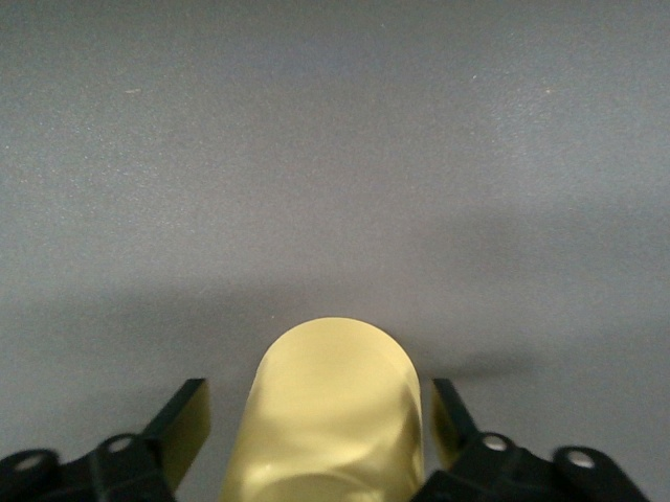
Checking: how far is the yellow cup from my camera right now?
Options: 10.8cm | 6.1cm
10.8cm
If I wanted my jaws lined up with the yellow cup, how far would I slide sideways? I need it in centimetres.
right by 0.8cm
